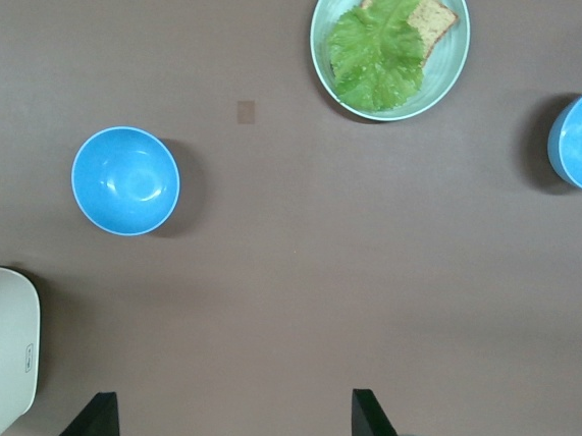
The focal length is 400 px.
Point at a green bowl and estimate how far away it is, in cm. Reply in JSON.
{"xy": [445, 63], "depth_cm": 50.4}
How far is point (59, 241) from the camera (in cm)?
56.1
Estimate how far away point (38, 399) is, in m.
0.607
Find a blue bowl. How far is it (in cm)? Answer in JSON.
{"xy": [126, 175], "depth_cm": 53.6}
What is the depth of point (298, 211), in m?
0.552
